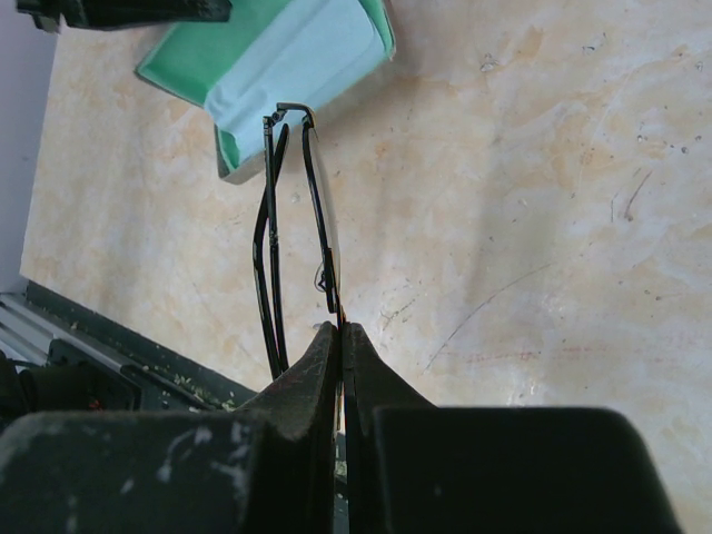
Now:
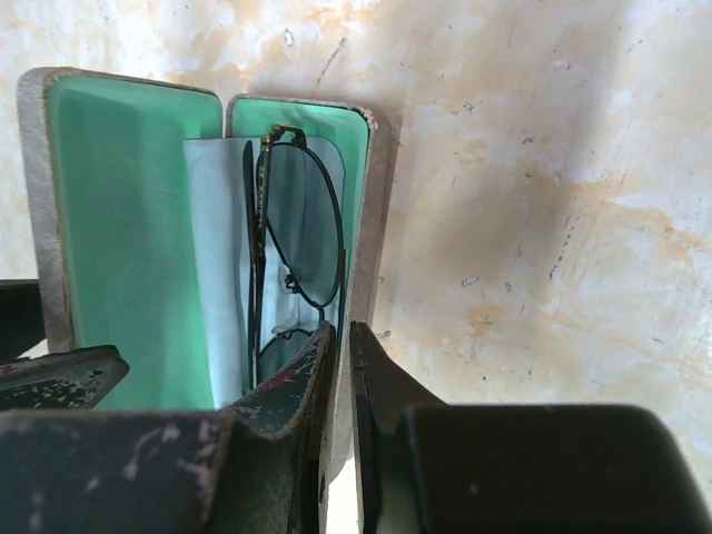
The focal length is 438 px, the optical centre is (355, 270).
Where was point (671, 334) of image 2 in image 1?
[454, 128]
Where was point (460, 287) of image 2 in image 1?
[371, 137]
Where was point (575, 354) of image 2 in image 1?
[420, 151]
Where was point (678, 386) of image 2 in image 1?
[460, 151]
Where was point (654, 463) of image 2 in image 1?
on the gripper
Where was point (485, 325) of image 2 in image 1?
[382, 151]
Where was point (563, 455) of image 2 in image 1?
on the gripper
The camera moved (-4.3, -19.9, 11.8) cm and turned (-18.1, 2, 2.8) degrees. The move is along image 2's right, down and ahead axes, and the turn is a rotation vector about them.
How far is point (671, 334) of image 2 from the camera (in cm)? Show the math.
Same point in image 1: (454, 128)
Lens distortion: small
Without the rotation = (454, 128) rotated by (18.1, -2, -2.8) degrees = (442, -52)
Shift in y = -52 − 334 = -386 px
Pixels from centre = -52 − 270 = -322 px
Depth = (focal length × move down − pixels from centre × move ahead) / shift = (438 × (-19.9) − (-322) × 11.8) / (-386) = (-8716.2 − (-3799.6)) / (-386) = -4916.6 / (-386) = 12.7 cm
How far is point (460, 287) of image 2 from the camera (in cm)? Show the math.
Same point in image 1: (371, 137)
Lens distortion: small
Without the rotation = (371, 137) rotated by (18.1, -2, -2.8) degrees = (346, -37)
Shift in y = -37 − 287 = -324 px
Pixels from centre = -37 − 270 = -307 px
Depth = (focal length × move down − pixels from centre × move ahead) / shift = (438 × (-19.9) − (-307) × 11.8) / (-324) = (-8716.2 − (-3622.6)) / (-324) = -5093.6 / (-324) = 15.7 cm
